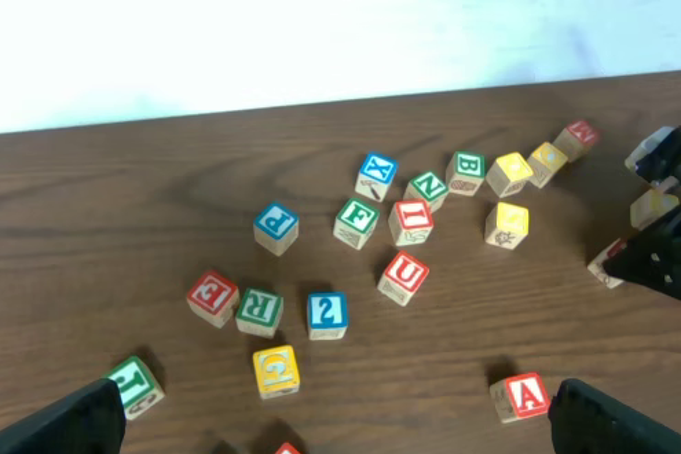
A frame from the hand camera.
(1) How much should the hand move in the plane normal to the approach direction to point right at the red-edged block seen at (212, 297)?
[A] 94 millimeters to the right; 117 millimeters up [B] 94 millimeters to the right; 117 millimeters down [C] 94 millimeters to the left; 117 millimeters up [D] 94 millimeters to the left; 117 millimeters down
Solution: [D]
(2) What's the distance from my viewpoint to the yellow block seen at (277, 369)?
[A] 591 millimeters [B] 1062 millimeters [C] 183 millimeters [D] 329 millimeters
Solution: [D]
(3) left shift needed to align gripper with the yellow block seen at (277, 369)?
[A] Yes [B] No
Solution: [A]
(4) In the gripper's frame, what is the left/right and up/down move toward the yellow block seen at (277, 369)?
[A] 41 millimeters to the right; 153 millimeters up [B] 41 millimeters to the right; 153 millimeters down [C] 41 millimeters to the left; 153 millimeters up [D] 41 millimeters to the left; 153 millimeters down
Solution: [D]
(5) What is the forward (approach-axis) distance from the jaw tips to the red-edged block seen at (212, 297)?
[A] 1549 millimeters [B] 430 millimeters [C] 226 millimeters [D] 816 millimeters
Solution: [C]
